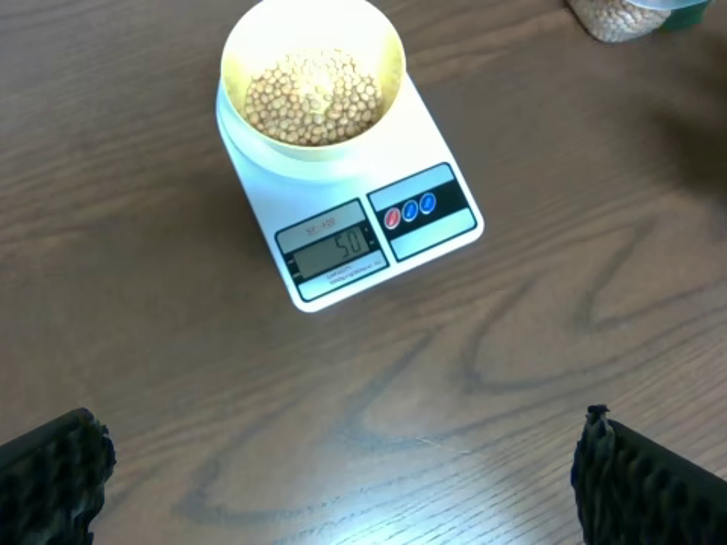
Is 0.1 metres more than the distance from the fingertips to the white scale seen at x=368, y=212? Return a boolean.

false

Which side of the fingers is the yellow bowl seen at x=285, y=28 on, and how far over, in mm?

left: 44 millimetres

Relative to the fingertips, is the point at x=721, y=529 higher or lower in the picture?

lower

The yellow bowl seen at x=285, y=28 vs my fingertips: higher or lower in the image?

higher

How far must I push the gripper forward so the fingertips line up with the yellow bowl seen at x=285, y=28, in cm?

31.5 centimetres

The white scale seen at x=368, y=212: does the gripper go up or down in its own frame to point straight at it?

down

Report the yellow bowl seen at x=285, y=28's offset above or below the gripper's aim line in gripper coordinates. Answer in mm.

up: 75 millimetres

